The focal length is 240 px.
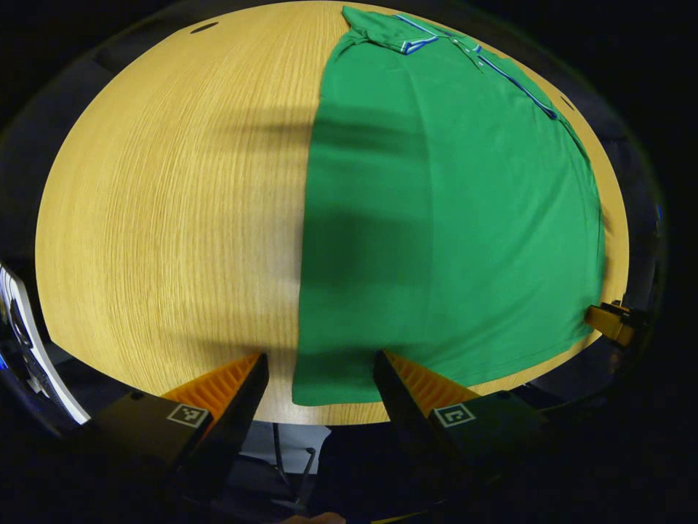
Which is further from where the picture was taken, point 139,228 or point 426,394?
point 139,228

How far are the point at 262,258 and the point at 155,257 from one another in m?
0.083

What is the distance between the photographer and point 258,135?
129mm

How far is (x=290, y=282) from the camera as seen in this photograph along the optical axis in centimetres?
13.5

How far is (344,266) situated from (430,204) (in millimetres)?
72

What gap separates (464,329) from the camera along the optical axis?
15.2 cm

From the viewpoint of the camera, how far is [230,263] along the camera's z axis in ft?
0.429

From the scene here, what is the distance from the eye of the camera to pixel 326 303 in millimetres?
136

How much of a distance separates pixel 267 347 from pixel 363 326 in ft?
0.210

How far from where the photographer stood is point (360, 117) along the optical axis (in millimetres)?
132

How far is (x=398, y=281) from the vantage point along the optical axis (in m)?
0.141

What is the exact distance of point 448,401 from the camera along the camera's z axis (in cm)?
7.4

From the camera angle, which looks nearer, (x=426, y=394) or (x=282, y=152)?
(x=426, y=394)

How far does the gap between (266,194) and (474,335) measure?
187 mm

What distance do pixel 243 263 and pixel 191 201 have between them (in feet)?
0.210

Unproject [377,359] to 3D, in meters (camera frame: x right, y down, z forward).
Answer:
(0.020, 0.072, 0.139)

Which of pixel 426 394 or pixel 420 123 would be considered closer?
pixel 426 394

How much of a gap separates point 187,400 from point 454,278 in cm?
17.0

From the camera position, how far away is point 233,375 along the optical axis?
93mm

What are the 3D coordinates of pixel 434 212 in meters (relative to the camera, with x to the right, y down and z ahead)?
(0.056, -0.037, 0.143)

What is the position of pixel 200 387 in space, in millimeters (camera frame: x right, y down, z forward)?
(-65, 64, 74)
